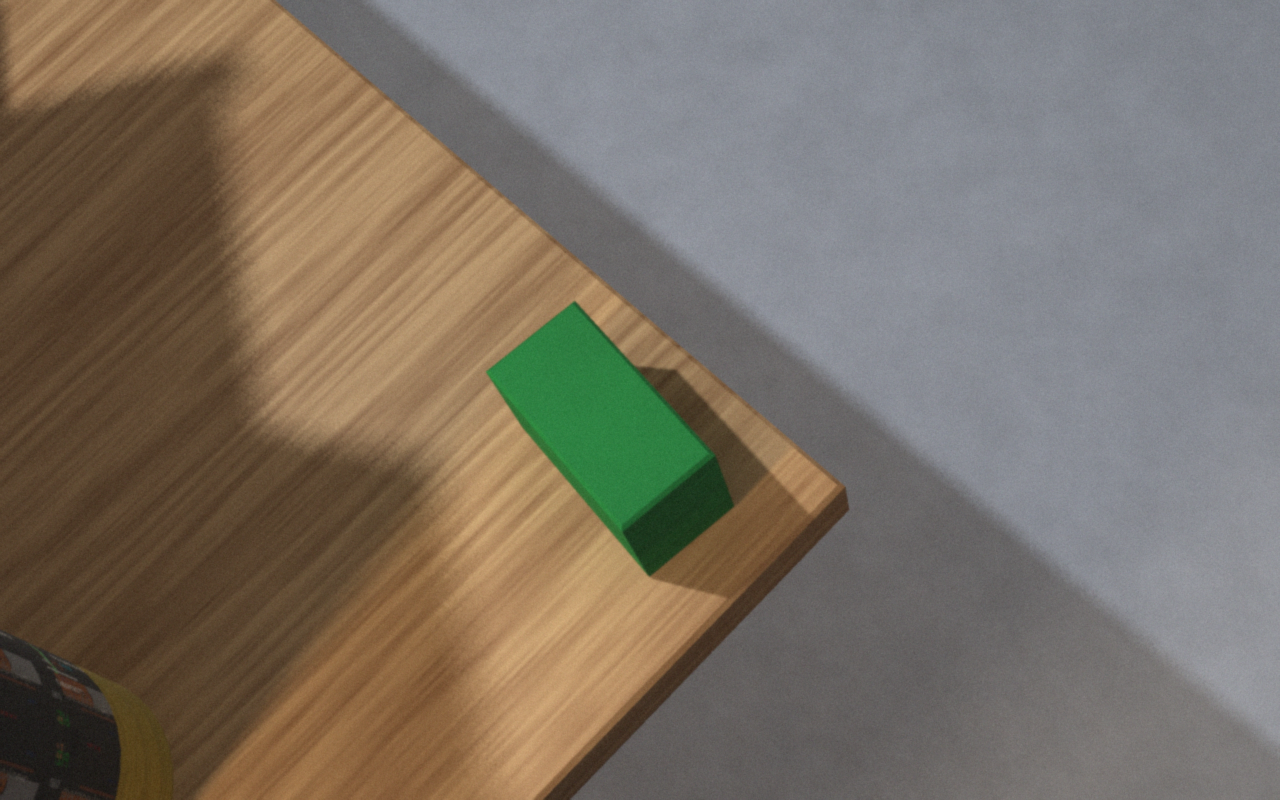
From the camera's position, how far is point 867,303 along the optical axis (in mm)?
1518

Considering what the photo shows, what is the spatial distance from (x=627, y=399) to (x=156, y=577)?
0.198m

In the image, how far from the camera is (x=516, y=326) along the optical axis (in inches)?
23.92

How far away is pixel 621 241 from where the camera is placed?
1589mm

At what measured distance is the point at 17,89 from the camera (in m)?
0.694

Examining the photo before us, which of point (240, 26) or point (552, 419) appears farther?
point (240, 26)

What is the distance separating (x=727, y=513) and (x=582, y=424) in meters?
0.070

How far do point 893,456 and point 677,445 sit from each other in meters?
0.963

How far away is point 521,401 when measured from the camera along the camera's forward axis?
53.4 centimetres

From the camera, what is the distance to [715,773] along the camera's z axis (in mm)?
1375

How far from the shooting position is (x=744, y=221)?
157.4cm

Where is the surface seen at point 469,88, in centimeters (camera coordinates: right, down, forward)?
(-18.0, -32.9, 169.0)

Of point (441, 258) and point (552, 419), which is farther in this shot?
point (441, 258)

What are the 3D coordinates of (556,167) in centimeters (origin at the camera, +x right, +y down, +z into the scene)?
(-8.5, -23.7, 163.5)

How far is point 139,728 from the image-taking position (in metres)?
0.549

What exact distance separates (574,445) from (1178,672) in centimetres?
96.7

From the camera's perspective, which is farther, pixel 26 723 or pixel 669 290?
pixel 669 290
